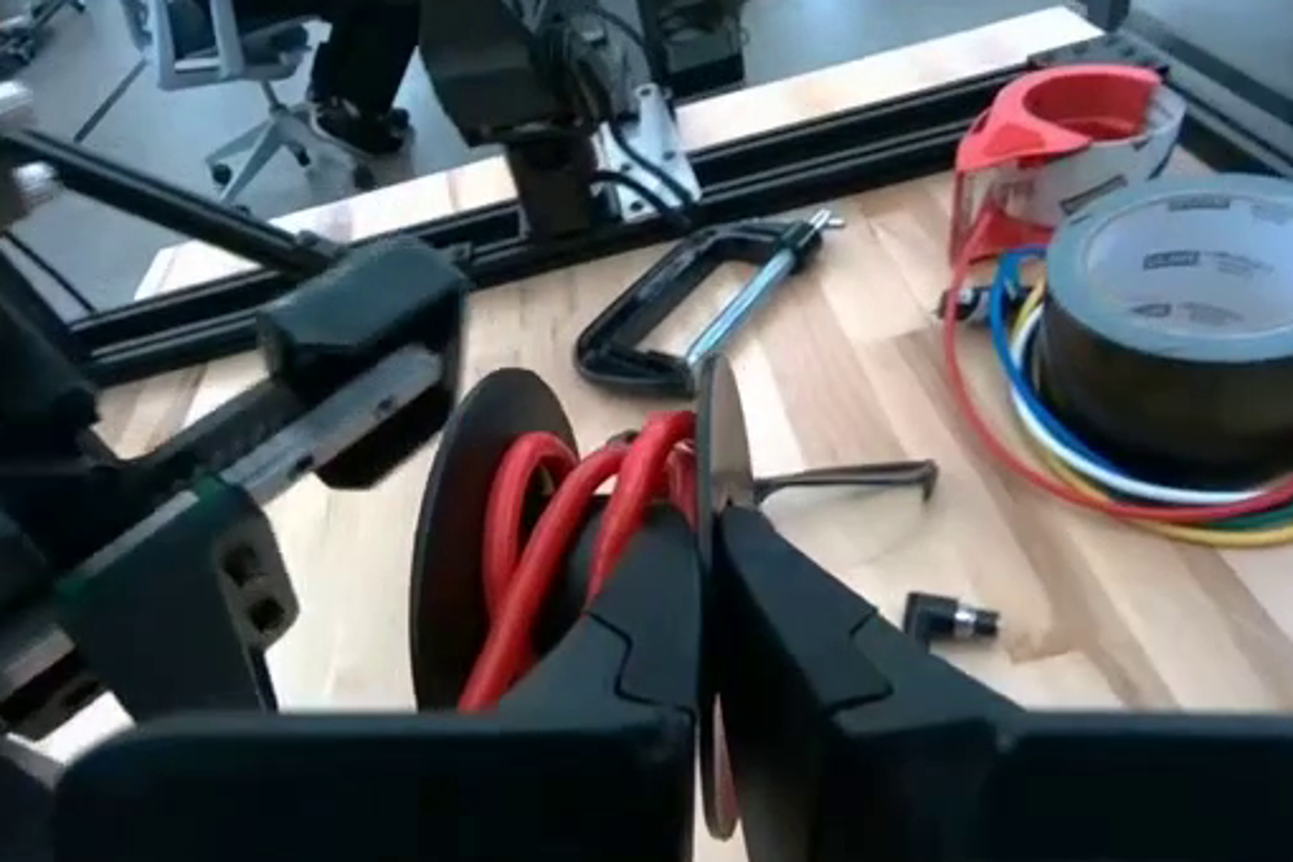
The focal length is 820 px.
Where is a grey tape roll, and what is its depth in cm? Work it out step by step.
Pixel: (1220, 272)
Endpoints: (1205, 480), (1229, 176)
Apparent size = sqrt((1229 - 1205)**2 + (480 - 176)**2) = 305 px
True size ~ 12.1 cm
Depth = focal length * true size / apparent size = 820 * 12.1 / 305 = 32.5 cm
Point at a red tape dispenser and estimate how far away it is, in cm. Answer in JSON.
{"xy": [1073, 133], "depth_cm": 40.8}
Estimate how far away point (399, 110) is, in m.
2.671
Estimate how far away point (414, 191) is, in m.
0.654
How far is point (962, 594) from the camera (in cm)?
31.2
